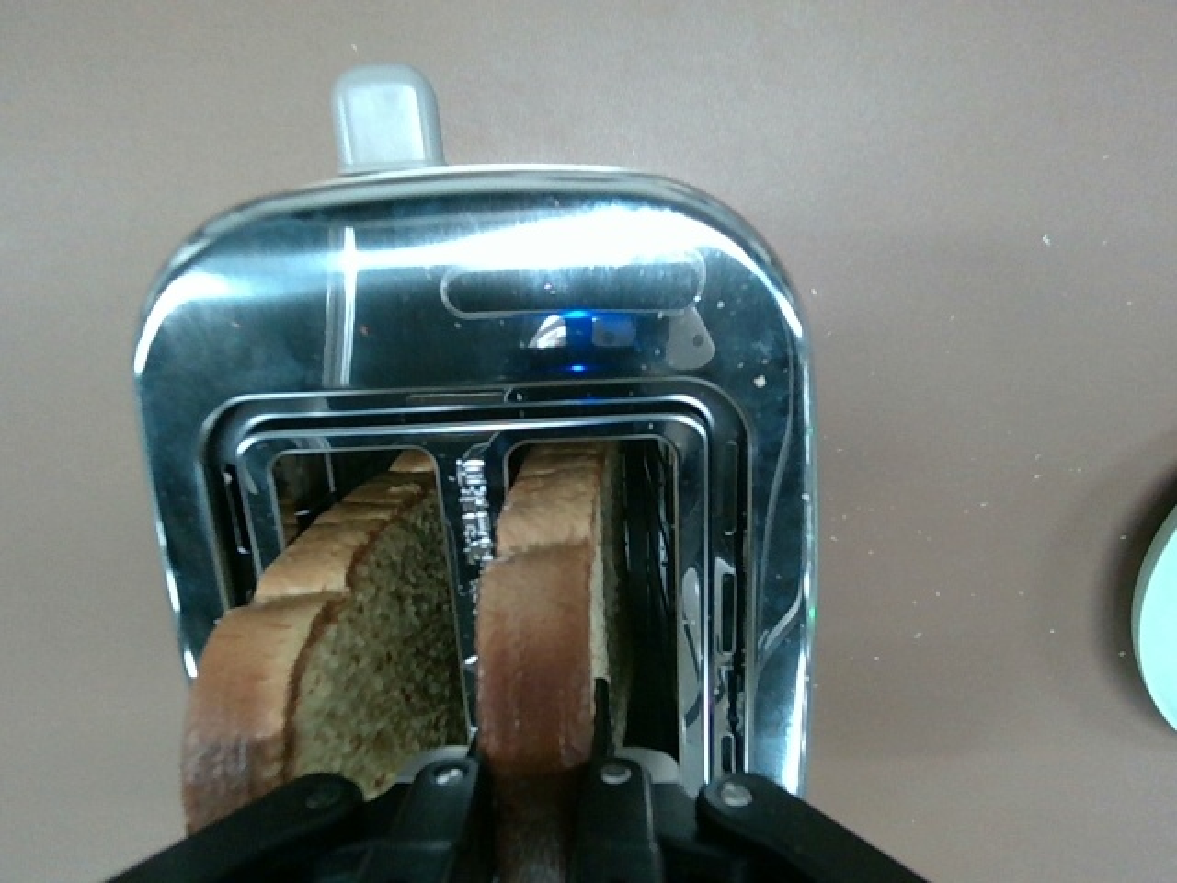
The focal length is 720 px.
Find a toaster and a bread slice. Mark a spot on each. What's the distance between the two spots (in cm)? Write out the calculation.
Toaster: pixel (464, 313), depth: about 14.1 cm
Bread slice: pixel (328, 676), depth: about 14.2 cm
Gap in the image plane: about 7.7 cm
Depth gap = 14.2 - 14.1 = 0.1 cm
Straight-line distance = sqrt(gap in the image plane^2 + depth gap^2) = sqrt(7.7^2 + 0.1^2) = 7.7 cm
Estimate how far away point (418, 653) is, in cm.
18.5
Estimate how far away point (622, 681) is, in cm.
18.4
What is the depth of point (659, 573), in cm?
17.2
